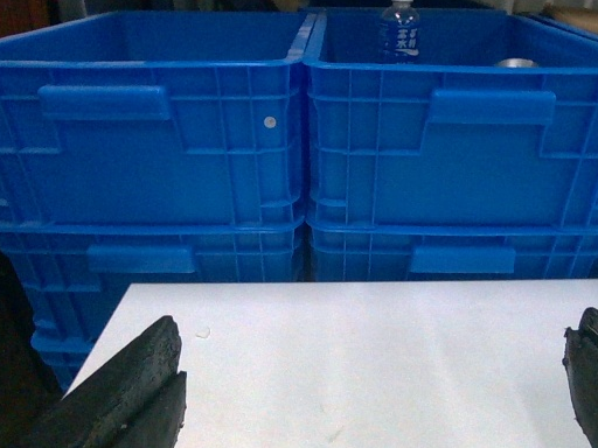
Compute the norm of the vector from the white table @ (362,380) to the surface at (308,312). Answer in a sentence.
It's about 93 mm.
Estimate the camera's range to the white table @ (362,380). Tell me briefly.
Roughly 367 mm.
The surface at (199,435) closer than the surface at (242,161)? True or false?
True
Work out how far the surface at (13,239) is from the camera's viewpoint. Tell me briefly.
Estimated at 486 mm.
